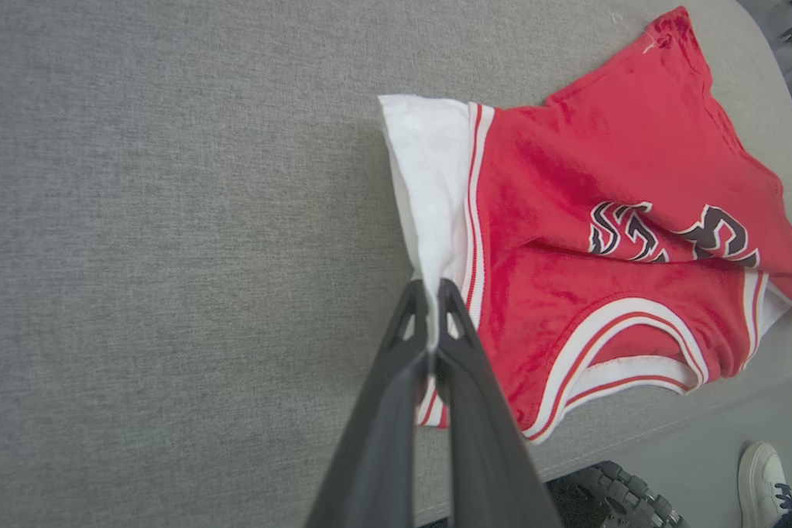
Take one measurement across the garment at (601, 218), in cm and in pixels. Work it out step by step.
Actual span ≈ 21.3 cm
Endpoints: (560, 91), (657, 385)
Apparent span = √((657 − 560)² + (385 − 91)²) = 310 px
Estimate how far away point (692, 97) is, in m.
0.322
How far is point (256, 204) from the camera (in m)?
0.169
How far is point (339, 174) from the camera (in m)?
0.185
